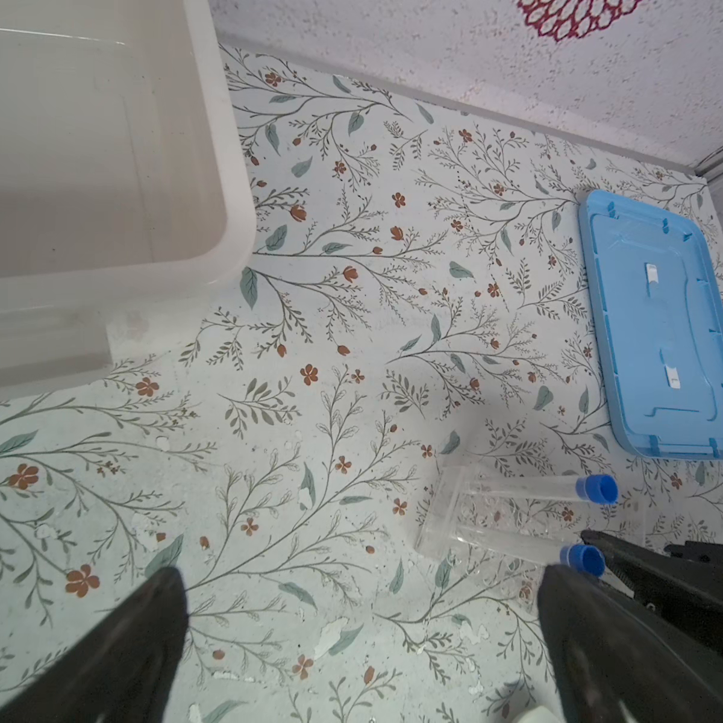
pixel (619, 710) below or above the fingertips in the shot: Below
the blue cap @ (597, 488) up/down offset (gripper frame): Down: 81 mm
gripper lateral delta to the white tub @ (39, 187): Left: 255 mm
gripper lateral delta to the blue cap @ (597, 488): Right: 135 mm
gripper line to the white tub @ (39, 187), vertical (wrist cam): Up: 57 mm
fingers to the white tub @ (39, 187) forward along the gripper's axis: 284 mm
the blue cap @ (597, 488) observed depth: 235 mm
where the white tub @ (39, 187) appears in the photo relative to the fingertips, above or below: Above
